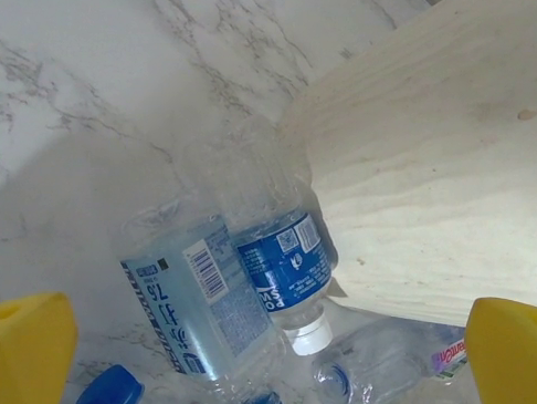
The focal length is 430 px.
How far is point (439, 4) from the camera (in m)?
0.265
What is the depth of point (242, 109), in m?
0.342
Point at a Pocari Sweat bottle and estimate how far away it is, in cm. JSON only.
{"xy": [275, 235], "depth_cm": 26.5}
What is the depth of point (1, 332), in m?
0.073
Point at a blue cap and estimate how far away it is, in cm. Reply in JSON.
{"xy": [106, 403], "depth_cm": 21.5}
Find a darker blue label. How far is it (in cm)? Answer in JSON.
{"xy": [285, 262], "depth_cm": 26.5}
